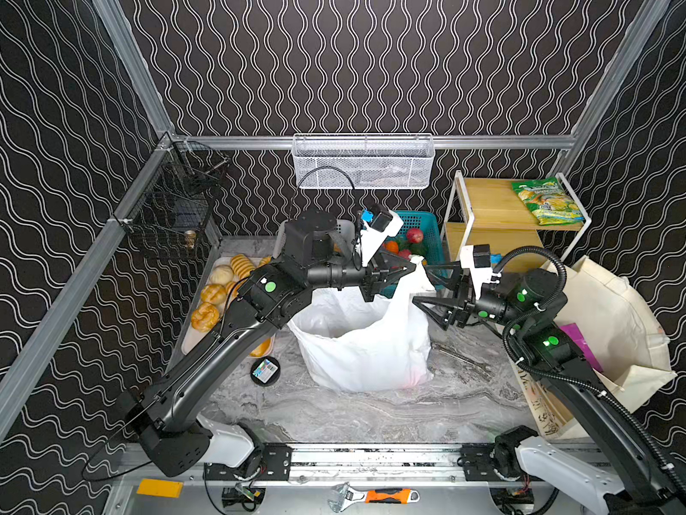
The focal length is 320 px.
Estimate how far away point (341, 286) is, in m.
0.517
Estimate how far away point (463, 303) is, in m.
0.544
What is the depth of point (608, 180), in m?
0.839
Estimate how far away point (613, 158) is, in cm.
82.5
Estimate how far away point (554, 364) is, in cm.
49.0
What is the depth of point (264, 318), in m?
0.424
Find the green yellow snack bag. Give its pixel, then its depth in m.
(550, 204), 0.801 m
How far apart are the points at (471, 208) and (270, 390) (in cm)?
71.0
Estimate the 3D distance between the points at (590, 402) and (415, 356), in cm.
36.0
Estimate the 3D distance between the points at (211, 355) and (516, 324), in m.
0.488
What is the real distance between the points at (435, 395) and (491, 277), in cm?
45.5
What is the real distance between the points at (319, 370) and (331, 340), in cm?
13.0
